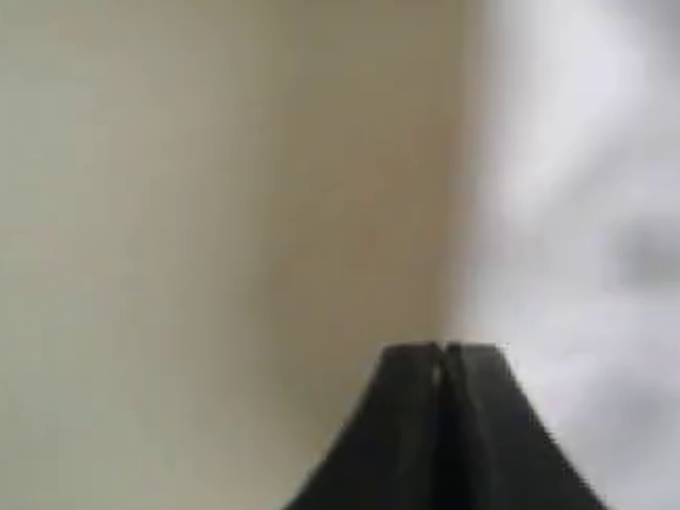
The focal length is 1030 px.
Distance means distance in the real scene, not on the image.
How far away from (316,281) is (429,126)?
0.119ft

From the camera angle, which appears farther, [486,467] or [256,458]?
[256,458]

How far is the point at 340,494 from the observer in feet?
0.283

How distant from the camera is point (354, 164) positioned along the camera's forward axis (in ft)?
0.643

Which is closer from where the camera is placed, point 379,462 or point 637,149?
point 379,462

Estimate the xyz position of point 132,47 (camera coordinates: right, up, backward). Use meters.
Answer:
(-0.041, 0.042, -0.208)

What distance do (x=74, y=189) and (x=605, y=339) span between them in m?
0.108

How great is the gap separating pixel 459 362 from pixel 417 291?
81 mm

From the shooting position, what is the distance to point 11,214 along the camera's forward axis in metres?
0.215

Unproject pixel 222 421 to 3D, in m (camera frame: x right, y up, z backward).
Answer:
(-0.022, -0.031, -0.202)

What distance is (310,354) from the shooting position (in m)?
0.197

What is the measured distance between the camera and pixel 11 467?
21.4cm

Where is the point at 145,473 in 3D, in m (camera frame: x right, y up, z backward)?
(-0.036, -0.041, -0.206)

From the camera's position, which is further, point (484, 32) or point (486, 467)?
point (484, 32)

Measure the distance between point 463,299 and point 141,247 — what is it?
65 mm

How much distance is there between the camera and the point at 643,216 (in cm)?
18.0

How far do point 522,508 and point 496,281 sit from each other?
0.106 m

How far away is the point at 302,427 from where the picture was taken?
0.646 ft

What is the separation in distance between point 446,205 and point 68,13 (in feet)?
0.288

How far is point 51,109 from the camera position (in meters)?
0.213

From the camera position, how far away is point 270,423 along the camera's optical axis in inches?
7.83
